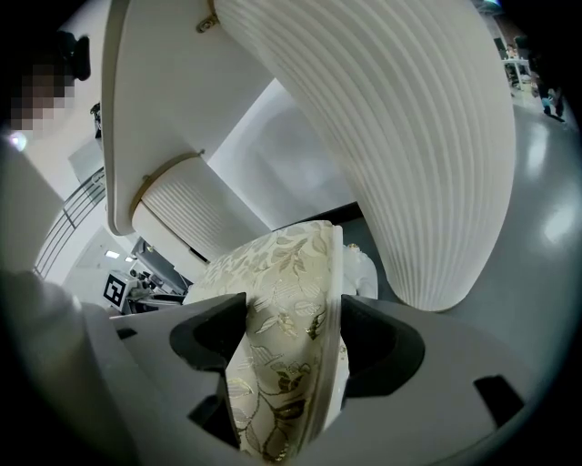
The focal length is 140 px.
Which one is closer to the lens, the surface at (398, 146) or the surface at (191, 224), in this image? Answer in a sentence.
The nearer one is the surface at (398, 146).
Which is the closer of the two, the surface at (198, 229) or the surface at (342, 125)? Answer in a sentence.
It's the surface at (342, 125).
Work out how far the surface at (227, 120) is from the camera's viewpoint. Answer in centimetres. Tell me briefly.
Somewhere near 41.8 centimetres.
Is the gap between the camera and the surface at (410, 178) smaller than 30 centimetres? Yes or no?
yes
Estimate how far from the lens the surface at (214, 123) is. Answer in centimetres. Tell me briefly.
36.9 centimetres from the camera.
Give me the direct distance from the surface at (398, 146) to the surface at (191, 224). Answer in centimetres. Tell me briefly.
About 49.6 centimetres apart.
What's the spatial distance between the surface at (410, 178) and the surface at (227, 120)? Answer in centimetres. Tell me briefly.
Around 59.9 centimetres.
